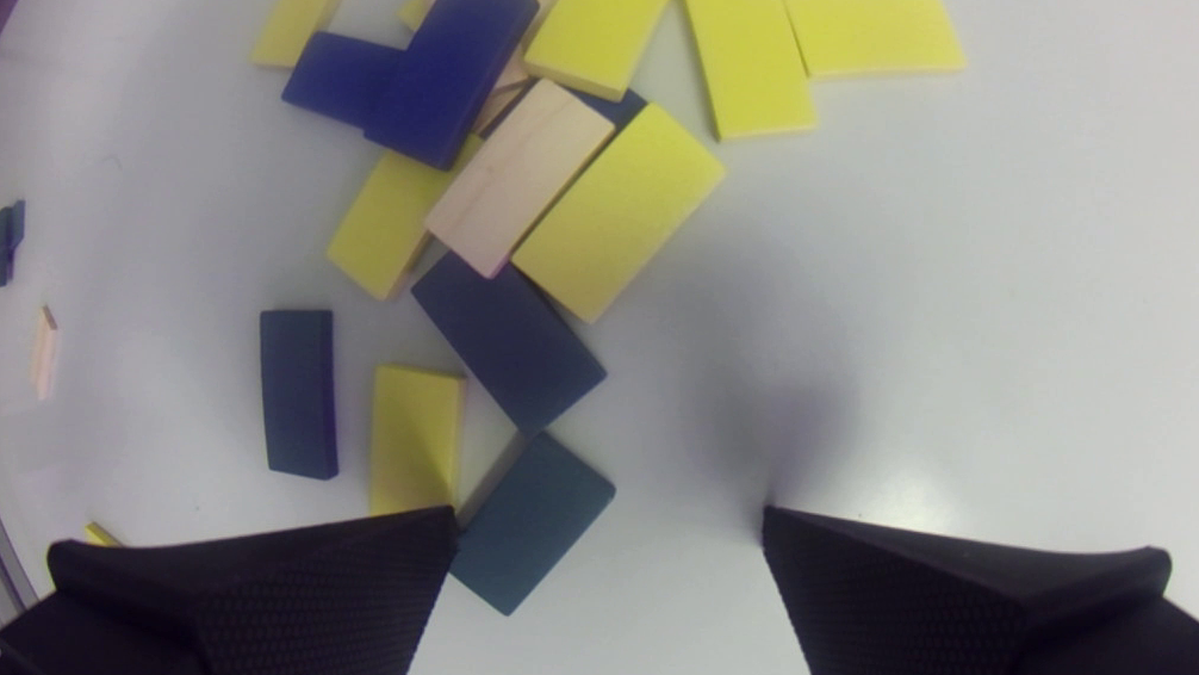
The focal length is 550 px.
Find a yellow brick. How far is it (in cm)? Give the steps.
Position in the image: (651, 178)
Endpoints: (579, 178), (658, 249)
Span in pixels = √((658 − 579)² + (249 − 178)²) = 106 px
Physical span ≈ 2.1 cm
Distance = focal length × physical span / span in pixels = 550 × 2.1 / 106 = 10.9 cm
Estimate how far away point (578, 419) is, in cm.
11.6
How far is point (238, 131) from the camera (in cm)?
11.6
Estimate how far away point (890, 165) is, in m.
0.101
